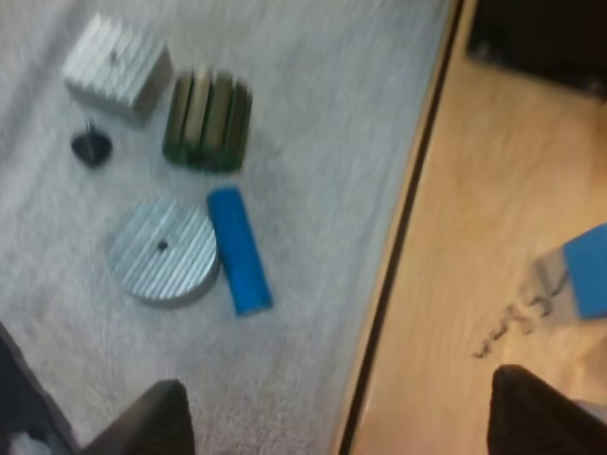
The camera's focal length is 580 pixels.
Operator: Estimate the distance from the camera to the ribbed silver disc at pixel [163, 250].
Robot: About 25.5 cm
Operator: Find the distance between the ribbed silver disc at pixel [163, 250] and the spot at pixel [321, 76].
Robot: About 13.6 cm
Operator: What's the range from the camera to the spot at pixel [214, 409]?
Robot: About 26.0 cm
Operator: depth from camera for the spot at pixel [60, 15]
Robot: About 31.9 cm
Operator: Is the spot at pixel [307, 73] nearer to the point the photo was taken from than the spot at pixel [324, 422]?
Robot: No
